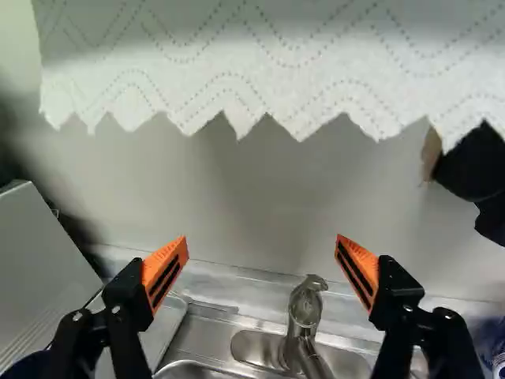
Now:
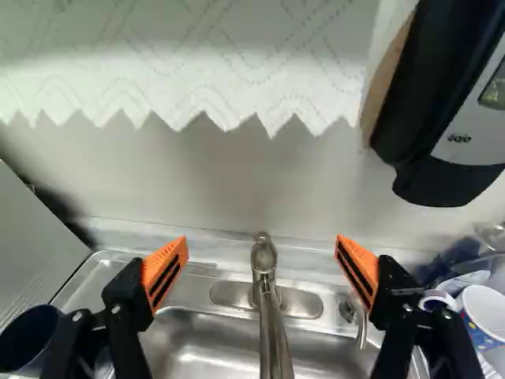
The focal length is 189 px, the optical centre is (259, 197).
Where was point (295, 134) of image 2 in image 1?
[346, 164]
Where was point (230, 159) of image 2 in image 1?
[268, 188]
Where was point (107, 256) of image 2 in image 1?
hidden
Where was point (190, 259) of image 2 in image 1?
[209, 299]
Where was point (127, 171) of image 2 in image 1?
[156, 198]
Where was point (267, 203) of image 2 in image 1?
[304, 239]
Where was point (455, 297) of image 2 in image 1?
out of view
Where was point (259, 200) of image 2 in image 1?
[295, 236]
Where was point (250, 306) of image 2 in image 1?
[281, 368]
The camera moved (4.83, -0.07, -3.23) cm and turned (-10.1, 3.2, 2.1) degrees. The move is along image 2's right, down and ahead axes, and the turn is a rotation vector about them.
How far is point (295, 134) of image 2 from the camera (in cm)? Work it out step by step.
Same point in image 1: (346, 164)
Lens distortion: small
With the camera's turn undone = (346, 164) rotated by (10.1, -3.2, -2.1) degrees = (335, 126)
Shift in x = 335 − 295 = 40 px
Pixels from centre = 335 − 259 = 76 px
Depth = (focal length × move right − pixels from centre × move ahead) ÷ shift = (189 × 4.83 − 76 × (-3.23)) ÷ 40 = (912.87 − (-245.48)) ÷ 40 = 1158.35 ÷ 40 = 29.0 cm
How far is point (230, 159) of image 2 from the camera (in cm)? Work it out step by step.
Same point in image 1: (268, 188)
Lens distortion: small
With the camera's turn undone = (268, 188) rotated by (10.1, -3.2, -2.1) degrees = (257, 154)
Shift in x = 257 − 230 = 27 px
Pixels from centre = 257 − 259 = -2 px
Depth = (focal length × move right − pixels from centre × move ahead) ÷ shift = (189 × 4.83 − (-2) × (-3.23)) ÷ 27 = (912.87 − 6.46) ÷ 27 = 906.41 ÷ 27 = 33.6 cm
